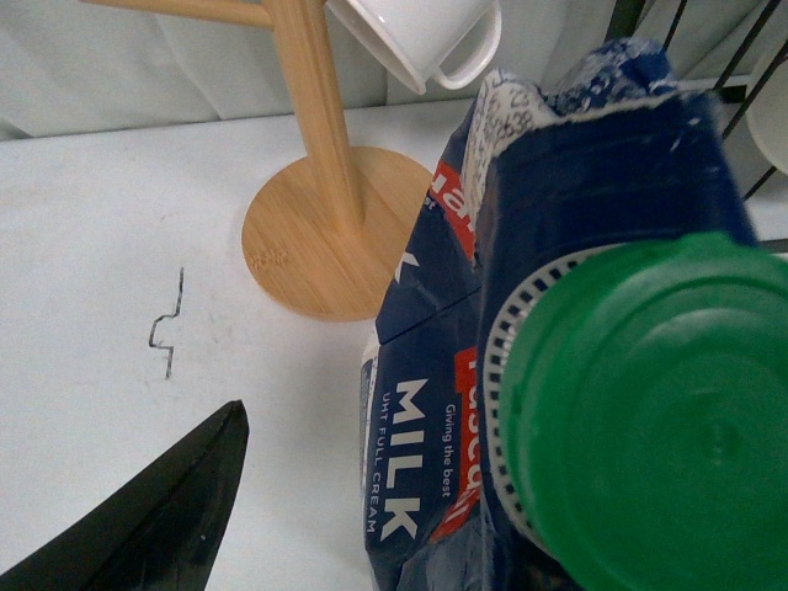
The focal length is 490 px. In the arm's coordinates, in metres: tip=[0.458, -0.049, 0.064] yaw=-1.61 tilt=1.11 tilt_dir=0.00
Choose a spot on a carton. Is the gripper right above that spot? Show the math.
Carton: at (426, 431)
Where the gripper would land: (435, 430)
Offset right in the picture ≈ -0.002 m
Offset up in the picture ≈ 0.002 m
Picture right, in the arm's axes = (cos(yaw), sin(yaw)) = (cos(-1.61), sin(-1.61)) = (-0.039, -0.999)
Picture up, in the arm's axes = (-sin(yaw), cos(yaw)) = (0.999, -0.039)
Move = offset right × picture right + offset up × picture up = -0.002 × (-0.039, -0.999) + 0.002 × (0.999, -0.039) = (0.002, 0.002) m
Target = tip + move = (0.458, -0.049) + (0.002, 0.002) = (0.460, -0.047) m
Distance to move = √(0.002² + 0.002²) = 0.003 m
Lined up (within 0.02 m)? 0.003 < 0.02, so yes
